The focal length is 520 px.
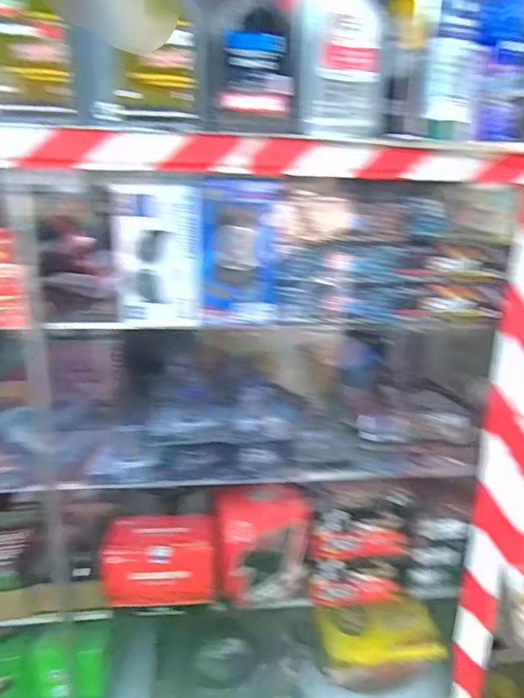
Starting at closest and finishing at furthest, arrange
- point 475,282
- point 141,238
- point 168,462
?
1. point 141,238
2. point 475,282
3. point 168,462

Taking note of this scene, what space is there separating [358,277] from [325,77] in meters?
0.25

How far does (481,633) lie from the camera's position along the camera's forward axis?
879 millimetres

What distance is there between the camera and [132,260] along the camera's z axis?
0.67 metres

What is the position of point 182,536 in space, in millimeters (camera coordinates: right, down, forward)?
(-126, 299, 816)

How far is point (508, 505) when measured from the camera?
0.82 m

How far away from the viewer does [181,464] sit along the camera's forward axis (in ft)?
2.69

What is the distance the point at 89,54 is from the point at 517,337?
67.6 cm

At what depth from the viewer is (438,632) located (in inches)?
35.95

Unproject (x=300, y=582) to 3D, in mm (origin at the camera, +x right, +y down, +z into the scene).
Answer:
(63, 383, 832)

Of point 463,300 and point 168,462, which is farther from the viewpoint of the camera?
point 168,462

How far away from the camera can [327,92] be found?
2.144 ft

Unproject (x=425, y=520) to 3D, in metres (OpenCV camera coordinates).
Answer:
(0.263, 0.277, 0.817)

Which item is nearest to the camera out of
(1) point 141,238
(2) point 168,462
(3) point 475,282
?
(1) point 141,238

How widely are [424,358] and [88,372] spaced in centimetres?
75.2

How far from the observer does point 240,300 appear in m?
0.70

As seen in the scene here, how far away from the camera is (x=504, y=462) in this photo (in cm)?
80.1

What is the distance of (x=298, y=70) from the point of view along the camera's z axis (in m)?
0.64

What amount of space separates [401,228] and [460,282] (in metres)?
0.12

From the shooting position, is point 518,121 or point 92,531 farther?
point 92,531

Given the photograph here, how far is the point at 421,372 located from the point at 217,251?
0.60 m

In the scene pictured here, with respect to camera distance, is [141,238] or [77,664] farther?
[77,664]

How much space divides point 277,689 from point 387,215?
2.845 ft
